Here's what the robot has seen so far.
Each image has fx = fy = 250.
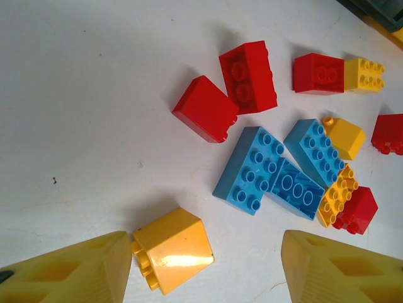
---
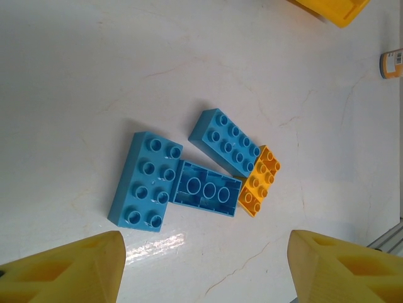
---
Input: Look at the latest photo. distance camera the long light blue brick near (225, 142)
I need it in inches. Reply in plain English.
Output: The camera's distance to the long light blue brick near (225, 142) comes out to 8.1 inches.
